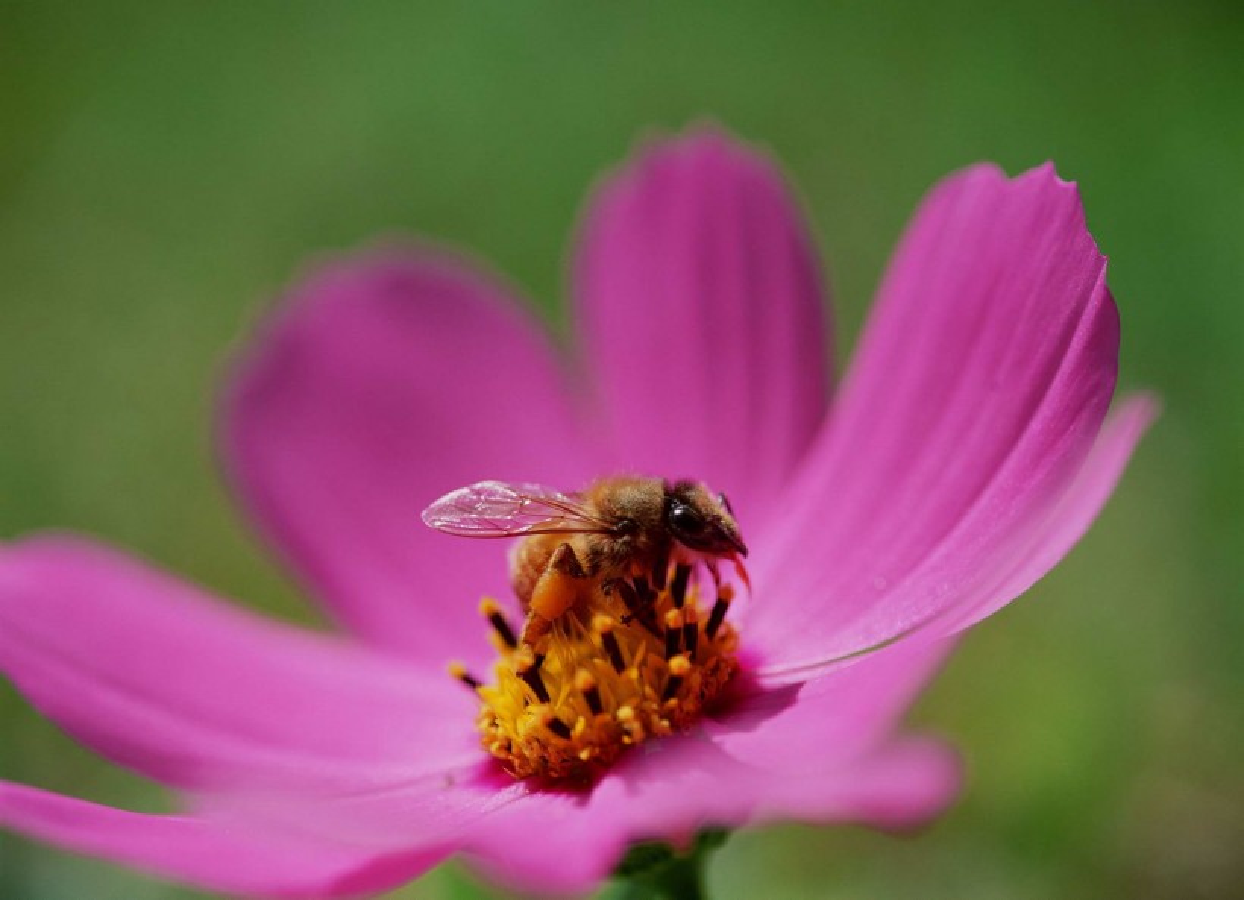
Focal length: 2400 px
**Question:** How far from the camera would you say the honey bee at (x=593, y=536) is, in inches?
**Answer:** About 4.0 inches.

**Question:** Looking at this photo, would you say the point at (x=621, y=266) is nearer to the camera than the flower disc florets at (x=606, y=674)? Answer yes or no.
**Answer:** No.

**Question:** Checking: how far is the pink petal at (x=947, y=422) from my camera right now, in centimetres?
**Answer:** About 10.5 centimetres.

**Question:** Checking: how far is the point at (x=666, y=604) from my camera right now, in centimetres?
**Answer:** About 10.5 centimetres.

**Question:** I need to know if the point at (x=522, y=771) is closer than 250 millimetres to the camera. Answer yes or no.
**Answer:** Yes.

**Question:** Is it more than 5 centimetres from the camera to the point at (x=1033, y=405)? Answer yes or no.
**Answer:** Yes.

